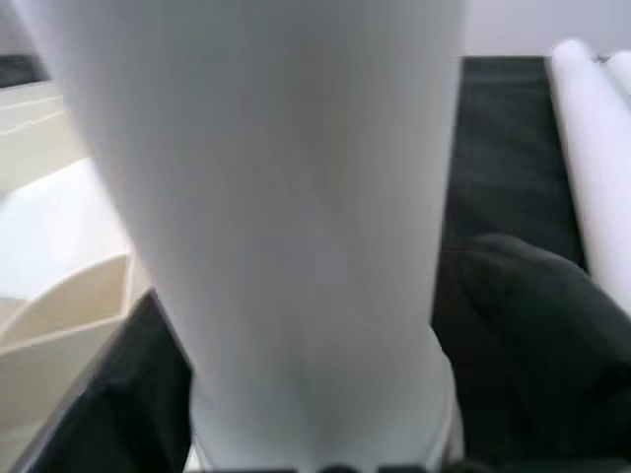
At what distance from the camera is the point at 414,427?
0.216 feet

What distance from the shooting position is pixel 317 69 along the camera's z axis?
1.77 inches

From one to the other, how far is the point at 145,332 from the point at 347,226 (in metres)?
0.04

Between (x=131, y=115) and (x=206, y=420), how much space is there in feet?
0.17

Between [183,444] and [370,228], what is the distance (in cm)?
4.8

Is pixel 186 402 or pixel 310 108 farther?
pixel 186 402

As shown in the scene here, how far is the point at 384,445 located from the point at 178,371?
3.6 cm

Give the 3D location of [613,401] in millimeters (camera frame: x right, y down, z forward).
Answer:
(44, 25, 59)

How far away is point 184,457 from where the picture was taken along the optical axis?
0.07 m

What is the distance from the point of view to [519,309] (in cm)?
7.2

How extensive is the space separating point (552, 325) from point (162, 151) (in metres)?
0.07

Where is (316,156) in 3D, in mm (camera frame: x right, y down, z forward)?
(0, -9, 50)

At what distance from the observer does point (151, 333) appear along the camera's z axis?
67 millimetres

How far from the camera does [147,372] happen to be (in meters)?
0.06

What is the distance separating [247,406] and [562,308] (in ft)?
0.18

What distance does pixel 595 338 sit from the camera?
0.204 ft

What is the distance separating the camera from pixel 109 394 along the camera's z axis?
0.199 feet

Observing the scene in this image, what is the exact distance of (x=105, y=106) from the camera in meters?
0.05

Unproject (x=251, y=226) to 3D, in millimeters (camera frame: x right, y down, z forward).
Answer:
(-9, -1, 54)
